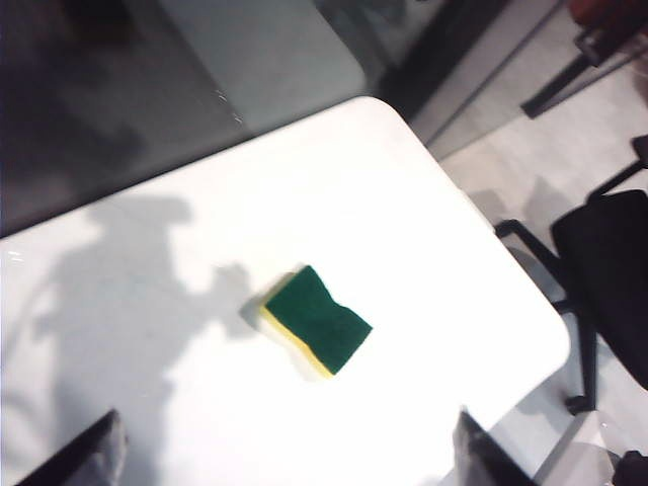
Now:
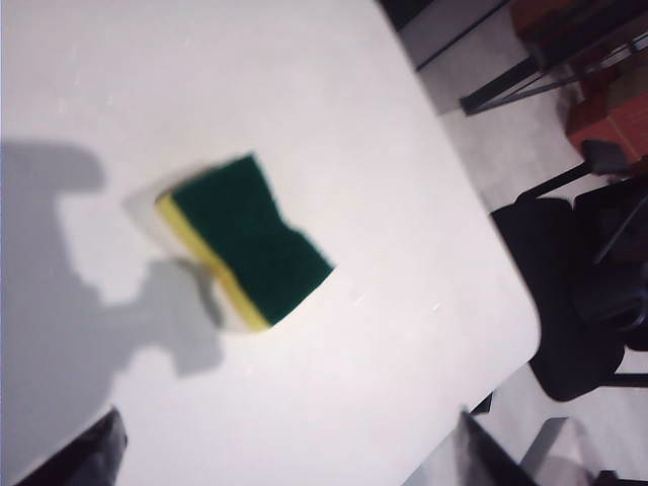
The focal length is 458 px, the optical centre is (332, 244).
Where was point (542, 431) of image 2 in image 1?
[572, 424]
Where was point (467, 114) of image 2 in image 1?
[531, 117]
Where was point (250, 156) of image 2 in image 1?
[307, 266]
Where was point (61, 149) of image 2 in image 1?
[201, 288]
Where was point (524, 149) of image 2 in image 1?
[602, 136]
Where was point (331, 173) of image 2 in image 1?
[367, 256]
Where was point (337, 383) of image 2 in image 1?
[388, 405]
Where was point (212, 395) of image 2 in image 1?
[305, 421]
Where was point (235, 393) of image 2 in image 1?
[319, 418]
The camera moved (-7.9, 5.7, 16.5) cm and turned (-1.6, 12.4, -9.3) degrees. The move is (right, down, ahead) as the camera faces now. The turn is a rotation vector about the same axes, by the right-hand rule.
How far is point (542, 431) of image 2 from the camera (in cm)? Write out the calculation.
In image 1: (572, 424)
Lens distortion: small
Without the rotation = (572, 424) rotated by (1.6, -12.4, 9.3) degrees = (428, 422)
Parallax in x = 428 - 542 = -114 px
Pixels from centre = 428 - 332 = 96 px
Depth = (focal length * move right - pixels from centre * move ahead) / parallax = (458 * (-7.9) - 96 * 16.5) / (-114) = (-3618.2 - 1584) / (-114) = -5202.2 / (-114) = 45.6 cm
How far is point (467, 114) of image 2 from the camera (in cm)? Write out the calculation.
In image 1: (531, 117)
Lens distortion: small
Without the rotation = (531, 117) rotated by (1.6, -12.4, 9.3) degrees = (440, 137)
Parallax in x = 440 - 467 = -27 px
Pixels from centre = 440 - 332 = 108 px
Depth = (focal length * move right - pixels from centre * move ahead) / parallax = (458 * (-7.9) - 108 * 16.5) / (-27) = (-3618.2 - 1782) / (-27) = -5400.2 / (-27) = 200.0 cm
